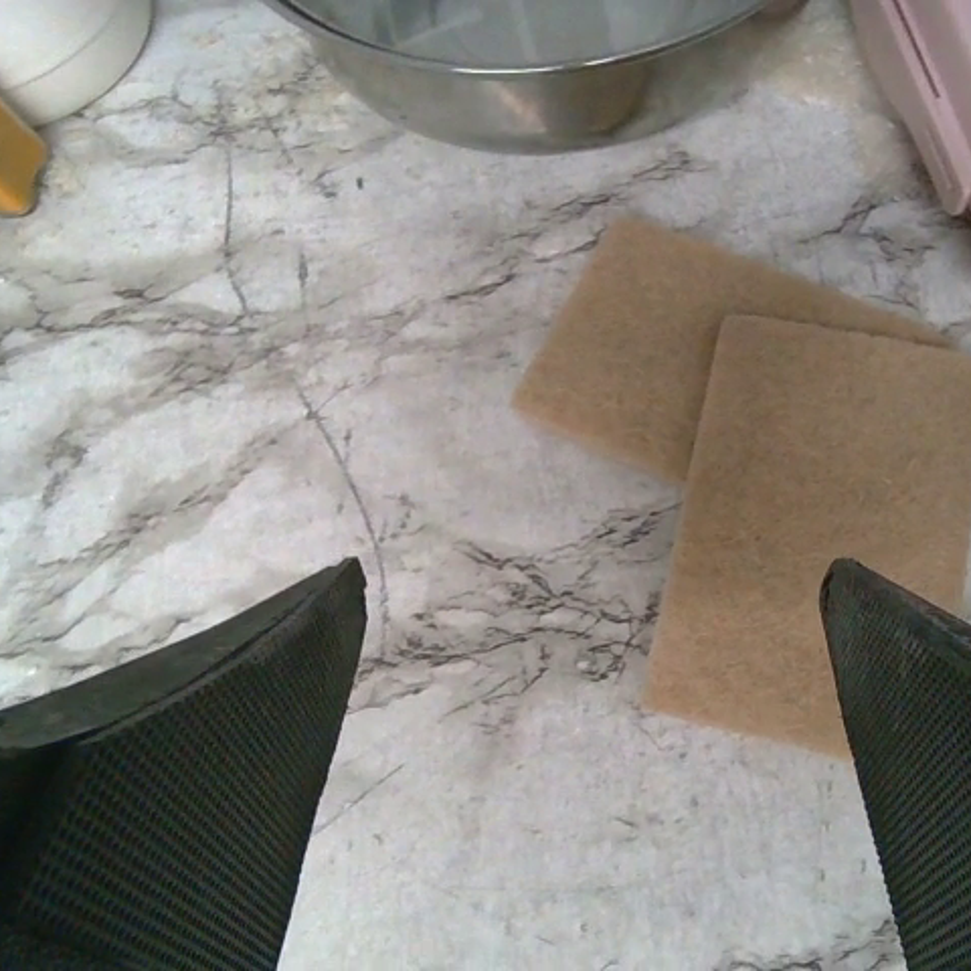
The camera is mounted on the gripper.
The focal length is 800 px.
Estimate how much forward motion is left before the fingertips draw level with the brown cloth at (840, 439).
11.3 centimeters more.

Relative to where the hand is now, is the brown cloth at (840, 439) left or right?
Going by the photo, right.

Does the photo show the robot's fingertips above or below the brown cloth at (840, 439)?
The robot's fingertips appear below the brown cloth at (840, 439) in the photo.

